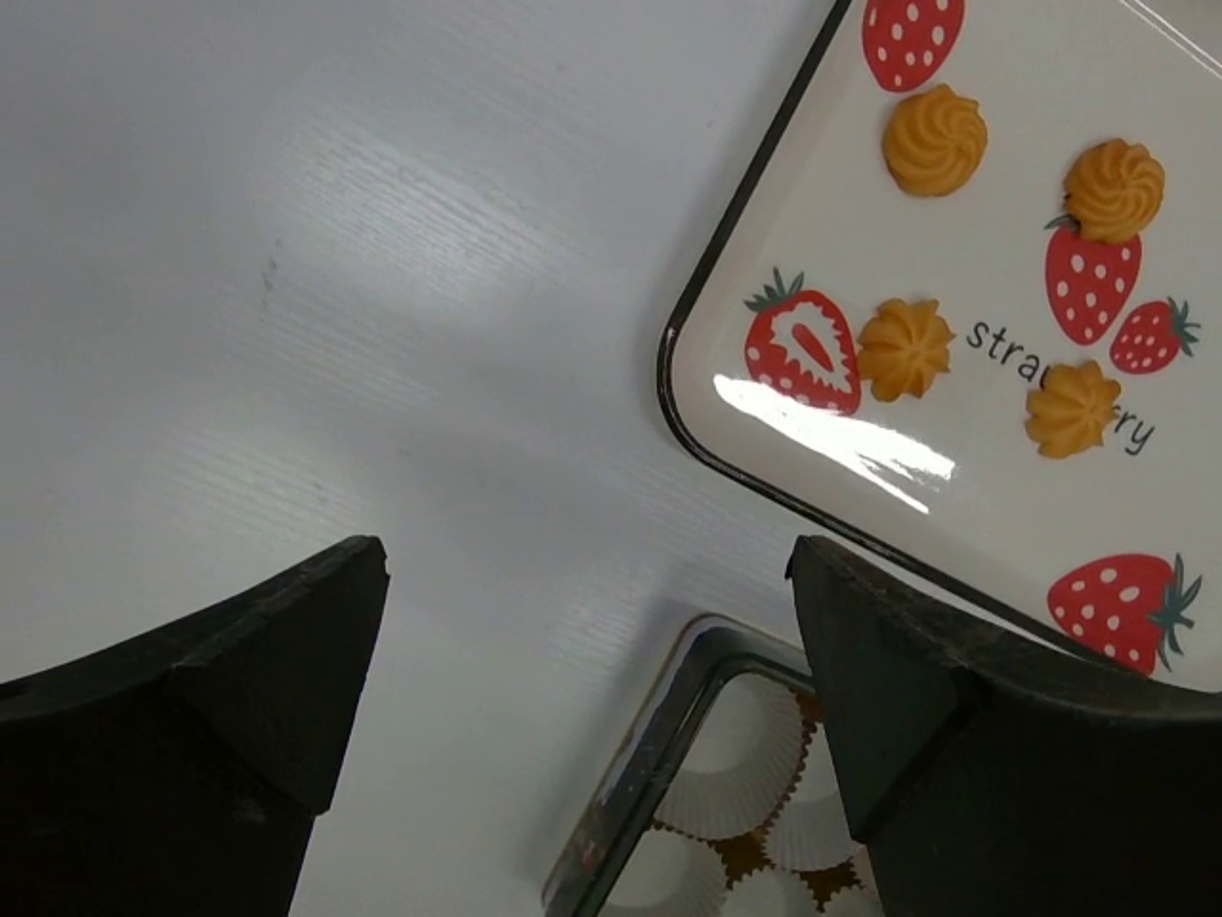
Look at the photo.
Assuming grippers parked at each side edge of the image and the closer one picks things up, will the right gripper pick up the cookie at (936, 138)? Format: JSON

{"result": "yes"}

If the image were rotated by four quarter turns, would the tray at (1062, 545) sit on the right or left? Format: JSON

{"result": "right"}

